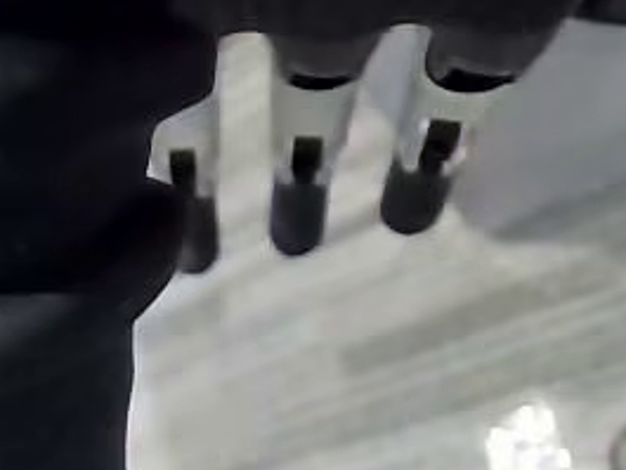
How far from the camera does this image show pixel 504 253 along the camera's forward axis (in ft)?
2.09

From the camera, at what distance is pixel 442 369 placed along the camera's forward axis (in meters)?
0.64

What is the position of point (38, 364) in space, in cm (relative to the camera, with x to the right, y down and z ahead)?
(-2.6, 1.2, 6.5)

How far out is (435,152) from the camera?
17.8 cm

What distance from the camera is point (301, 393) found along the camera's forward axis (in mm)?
689

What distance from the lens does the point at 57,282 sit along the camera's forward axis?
0.06m

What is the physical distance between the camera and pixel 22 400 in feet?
0.22

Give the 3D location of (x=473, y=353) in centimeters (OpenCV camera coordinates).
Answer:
(14.0, 10.4, 62.9)

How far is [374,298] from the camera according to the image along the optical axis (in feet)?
2.22

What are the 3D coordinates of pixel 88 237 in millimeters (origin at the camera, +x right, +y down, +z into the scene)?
(-20, 0, 63)

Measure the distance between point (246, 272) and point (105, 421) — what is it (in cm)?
67.0

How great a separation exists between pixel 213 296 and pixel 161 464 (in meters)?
0.19

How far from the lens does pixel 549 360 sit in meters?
0.60

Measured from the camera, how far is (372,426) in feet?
2.14

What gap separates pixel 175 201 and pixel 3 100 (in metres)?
0.03

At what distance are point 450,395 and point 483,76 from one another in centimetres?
52.6
